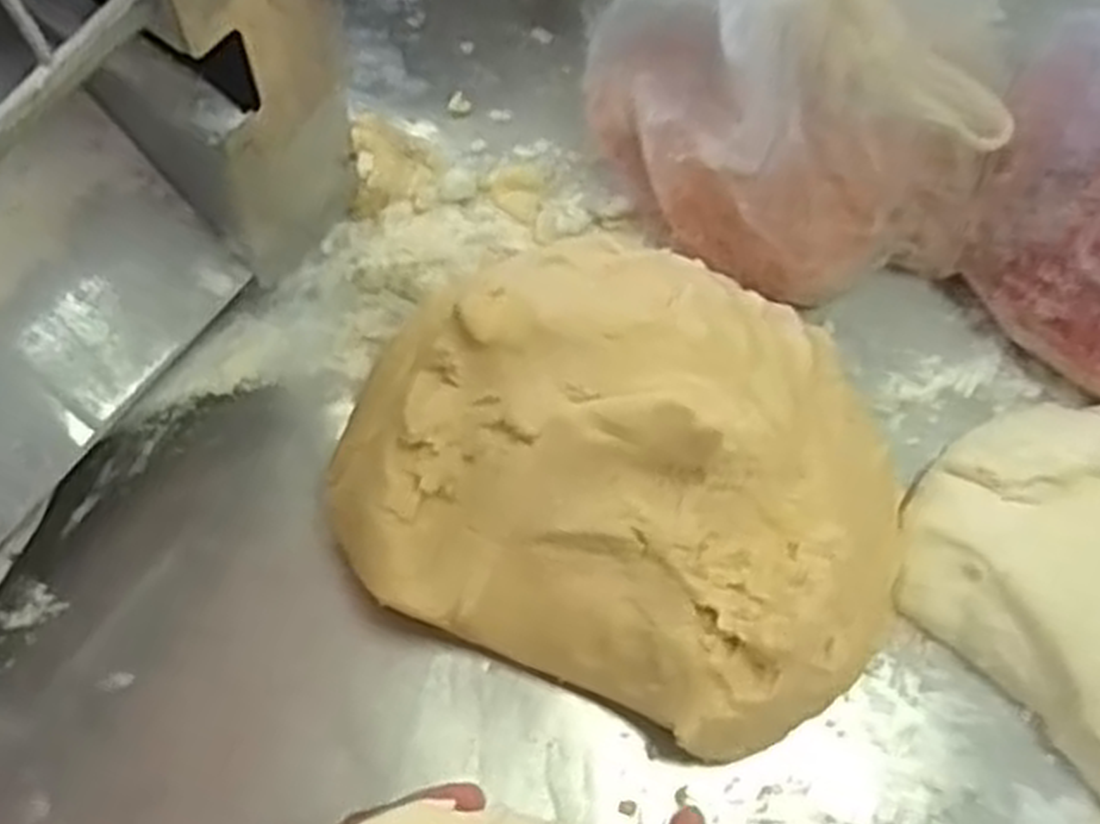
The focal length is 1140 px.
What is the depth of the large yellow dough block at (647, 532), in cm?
56.4
